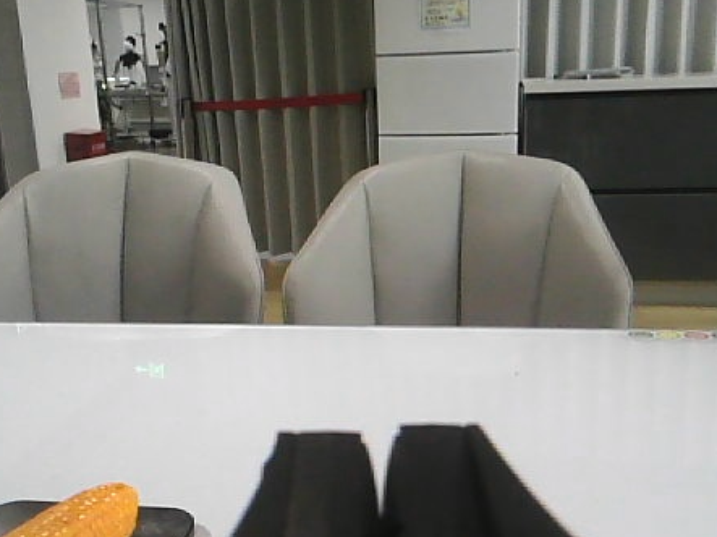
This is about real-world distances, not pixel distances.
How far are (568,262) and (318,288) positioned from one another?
0.351 metres

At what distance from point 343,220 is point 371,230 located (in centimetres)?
4.6

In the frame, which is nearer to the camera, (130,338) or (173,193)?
(130,338)

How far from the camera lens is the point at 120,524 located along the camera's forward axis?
0.429 meters

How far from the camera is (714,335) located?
2.757 ft

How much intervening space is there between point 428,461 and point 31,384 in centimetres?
77.0

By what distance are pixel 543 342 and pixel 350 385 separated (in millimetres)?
225

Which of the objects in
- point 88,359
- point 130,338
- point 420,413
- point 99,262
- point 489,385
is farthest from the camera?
point 99,262

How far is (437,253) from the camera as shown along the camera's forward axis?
47.07 inches

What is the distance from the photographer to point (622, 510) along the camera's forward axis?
0.532 m

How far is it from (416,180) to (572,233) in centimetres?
25.4

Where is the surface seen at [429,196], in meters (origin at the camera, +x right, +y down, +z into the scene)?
(0.108, -0.109, 1.206)

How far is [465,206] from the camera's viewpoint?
1.200 m

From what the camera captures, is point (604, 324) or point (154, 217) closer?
point (604, 324)

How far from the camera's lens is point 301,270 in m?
1.140

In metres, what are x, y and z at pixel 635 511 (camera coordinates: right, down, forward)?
(0.183, 0.161, 0.529)

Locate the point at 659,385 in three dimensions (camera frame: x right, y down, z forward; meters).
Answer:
(0.273, 0.106, 0.725)

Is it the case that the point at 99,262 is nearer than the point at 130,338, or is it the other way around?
the point at 130,338

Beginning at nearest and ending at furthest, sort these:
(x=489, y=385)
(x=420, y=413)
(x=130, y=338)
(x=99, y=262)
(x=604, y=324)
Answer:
(x=420, y=413) < (x=489, y=385) < (x=130, y=338) < (x=604, y=324) < (x=99, y=262)

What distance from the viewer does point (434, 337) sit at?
2.866 feet

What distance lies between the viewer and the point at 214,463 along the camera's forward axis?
0.616 meters

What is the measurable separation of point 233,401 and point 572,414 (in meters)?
0.299

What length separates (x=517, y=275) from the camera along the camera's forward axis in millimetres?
1146
